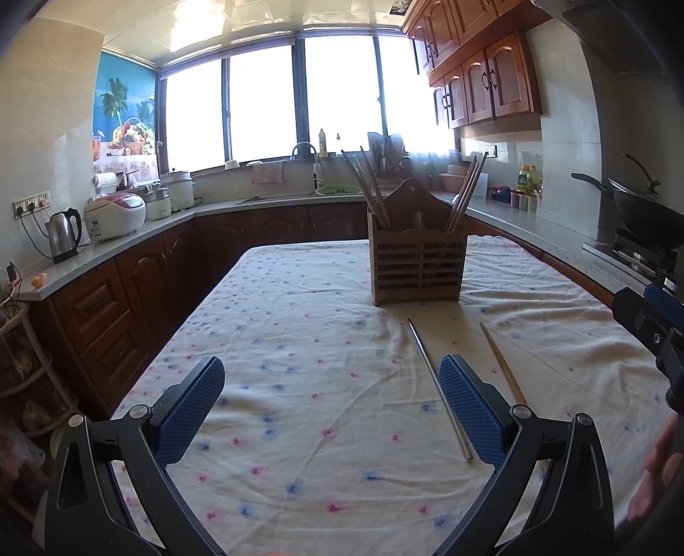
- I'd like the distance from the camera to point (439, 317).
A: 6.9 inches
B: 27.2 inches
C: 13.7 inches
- C
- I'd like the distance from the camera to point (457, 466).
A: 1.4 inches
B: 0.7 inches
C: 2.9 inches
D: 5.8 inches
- D
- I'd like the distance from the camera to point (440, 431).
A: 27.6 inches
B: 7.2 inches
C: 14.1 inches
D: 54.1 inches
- B
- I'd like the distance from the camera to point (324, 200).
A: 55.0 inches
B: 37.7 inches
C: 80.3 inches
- A
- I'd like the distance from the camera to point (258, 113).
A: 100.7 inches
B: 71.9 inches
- B
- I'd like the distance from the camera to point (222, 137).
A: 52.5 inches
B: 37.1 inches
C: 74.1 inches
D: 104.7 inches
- C
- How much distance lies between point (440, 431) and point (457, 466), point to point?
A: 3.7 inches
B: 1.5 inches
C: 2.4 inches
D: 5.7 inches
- B
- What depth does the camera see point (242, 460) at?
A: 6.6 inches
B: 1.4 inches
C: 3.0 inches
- A
